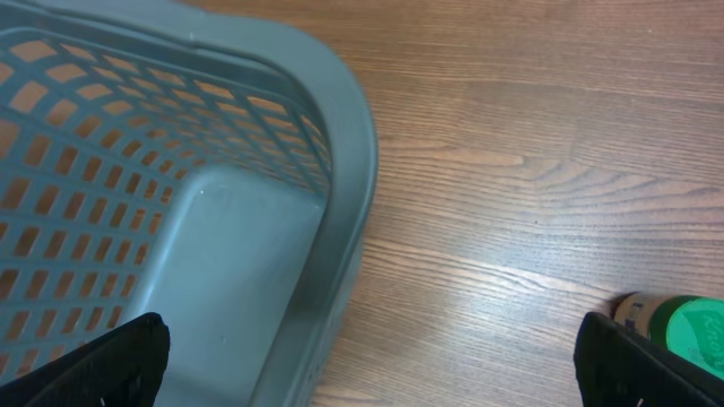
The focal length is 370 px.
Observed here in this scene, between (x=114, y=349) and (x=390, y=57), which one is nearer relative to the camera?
(x=114, y=349)

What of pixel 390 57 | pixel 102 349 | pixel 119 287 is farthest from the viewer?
pixel 390 57

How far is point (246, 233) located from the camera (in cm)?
43.0

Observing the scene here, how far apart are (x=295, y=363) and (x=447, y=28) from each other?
1.448ft

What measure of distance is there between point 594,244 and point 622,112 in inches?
5.92

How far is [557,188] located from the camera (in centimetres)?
39.4

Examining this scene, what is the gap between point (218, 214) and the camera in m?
0.44

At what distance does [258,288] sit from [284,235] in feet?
0.22

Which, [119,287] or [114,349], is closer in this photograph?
[114,349]

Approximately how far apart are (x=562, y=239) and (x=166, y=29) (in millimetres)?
387

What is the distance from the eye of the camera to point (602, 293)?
36.6cm

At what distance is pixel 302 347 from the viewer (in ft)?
0.43

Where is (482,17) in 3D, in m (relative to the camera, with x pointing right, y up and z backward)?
(0.146, 0.230, -0.447)

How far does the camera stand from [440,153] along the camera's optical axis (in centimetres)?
42.4

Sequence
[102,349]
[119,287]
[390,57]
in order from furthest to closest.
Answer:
[390,57], [119,287], [102,349]

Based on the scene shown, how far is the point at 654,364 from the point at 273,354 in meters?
0.11

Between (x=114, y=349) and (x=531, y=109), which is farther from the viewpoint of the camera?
(x=531, y=109)

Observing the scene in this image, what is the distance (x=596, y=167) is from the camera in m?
0.39

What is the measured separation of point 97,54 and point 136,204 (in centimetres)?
19.3

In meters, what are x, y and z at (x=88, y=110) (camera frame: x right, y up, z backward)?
(-0.227, 0.078, -0.301)

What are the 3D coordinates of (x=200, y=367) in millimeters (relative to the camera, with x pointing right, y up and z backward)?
(-182, -183, -409)

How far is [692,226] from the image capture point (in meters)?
0.36

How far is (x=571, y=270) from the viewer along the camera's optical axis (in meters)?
0.38
